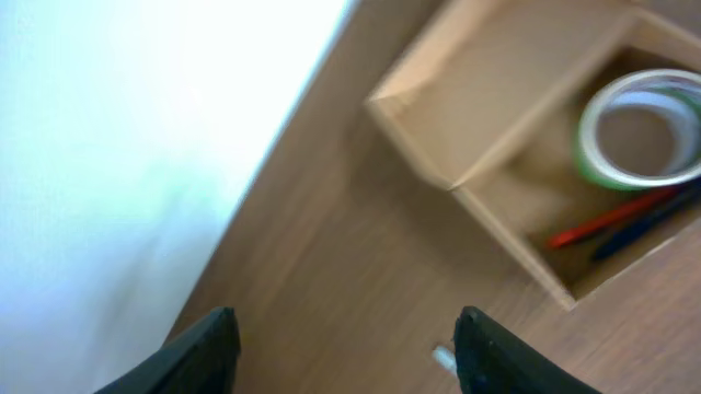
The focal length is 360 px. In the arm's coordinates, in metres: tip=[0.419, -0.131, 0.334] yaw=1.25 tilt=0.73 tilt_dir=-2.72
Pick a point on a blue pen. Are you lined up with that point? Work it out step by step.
Blue pen: at (655, 217)
Going straight down, the gripper lands at: (509, 246)
Offset right in the picture ≈ 0.125 m
Offset up in the picture ≈ 0.032 m
Picture right, in the arm's axes = (cos(yaw), sin(yaw)) = (cos(1.25), sin(1.25)) = (0.315, 0.949)
Picture up, in the arm's axes = (-sin(yaw), cos(yaw)) = (-0.949, 0.315)
Move = offset right × picture right + offset up × picture up = 0.125 × (0.315, 0.949) + 0.032 × (-0.949, 0.315) = (0.009, 0.129) m
Target = tip + move = (0.419, -0.131) + (0.009, 0.129) = (0.428, -0.002) m
Length of the move = √(0.009² + 0.129²) = 0.129 m
Lined up (within 0.02 m)? 0.129 ≥ 0.02, so no
